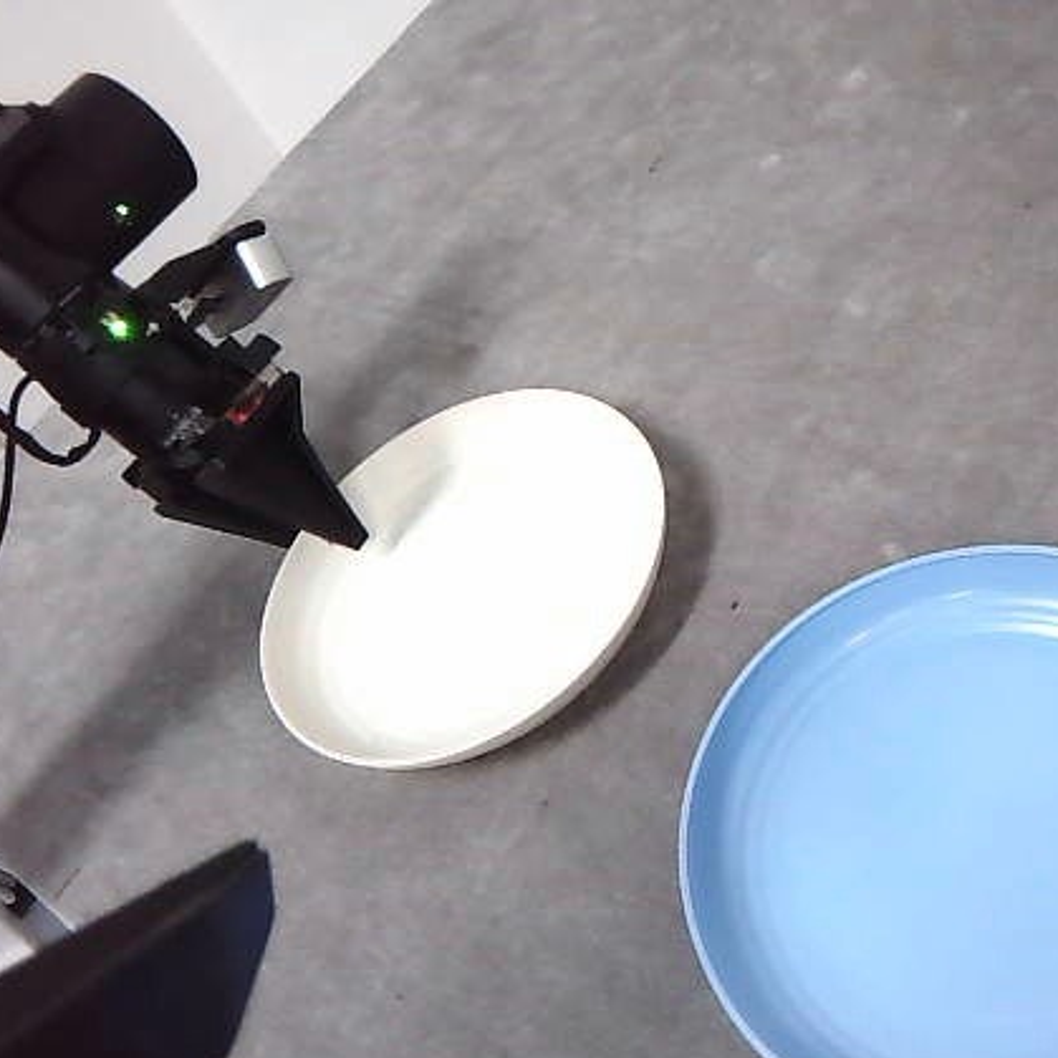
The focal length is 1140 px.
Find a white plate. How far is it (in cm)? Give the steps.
Position in the image: (425, 645)
Edges: (305, 741), (626, 419)
Size in the image = √((626 - 305)² + (741 - 419)²) = 455 px
Physical size ≈ 19.4 cm
Distance from the camera = focal length · physical size / size in the image = 1140 · 19.4 / 455 = 48.6 cm
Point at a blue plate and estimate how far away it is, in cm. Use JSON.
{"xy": [925, 771], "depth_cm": 38.7}
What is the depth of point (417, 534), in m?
0.548
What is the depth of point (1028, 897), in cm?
35.5
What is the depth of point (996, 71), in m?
0.591
